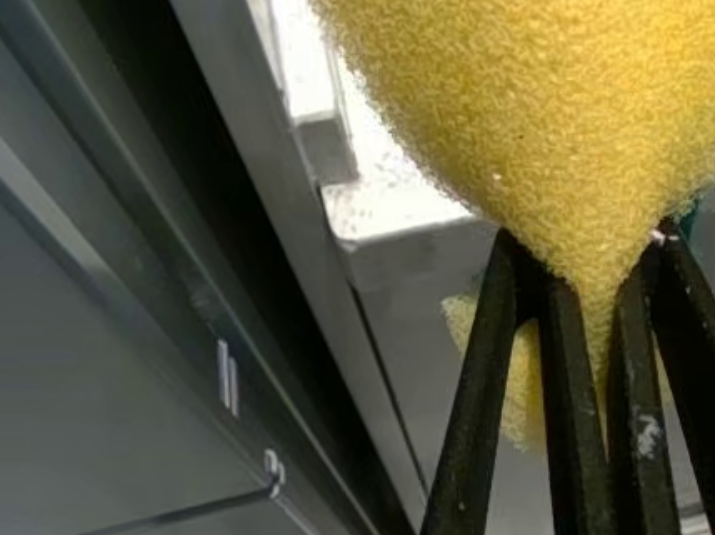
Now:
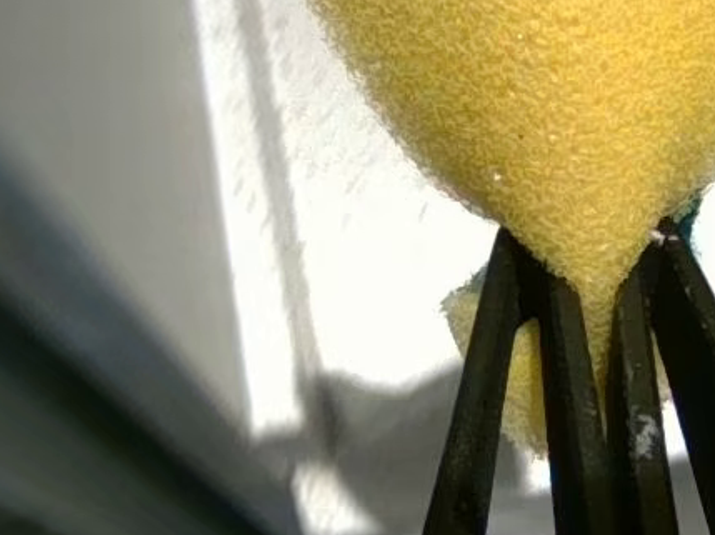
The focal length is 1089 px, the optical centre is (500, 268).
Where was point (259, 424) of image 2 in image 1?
[298, 110]
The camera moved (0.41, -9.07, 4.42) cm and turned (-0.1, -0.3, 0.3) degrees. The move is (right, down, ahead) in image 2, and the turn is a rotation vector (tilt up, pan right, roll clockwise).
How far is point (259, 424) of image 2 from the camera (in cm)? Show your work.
Same point in image 1: (298, 110)
Lens distortion: small
Corrected for the turn = (298, 110) rotated by (0.1, 0.3, -0.3) degrees = (303, 109)
Parallax in y = 109 - 424 = -315 px
Pixels from centre = 109 - 268 = -159 px
Depth = (focal length × move down - pixels from centre × move ahead) / parallax = (1089 × (-9.07) - (-159) × 4.42) / (-315) = (-9877.23 - (-702.78)) / (-315) = -9174.45 / (-315) = 29.1 cm
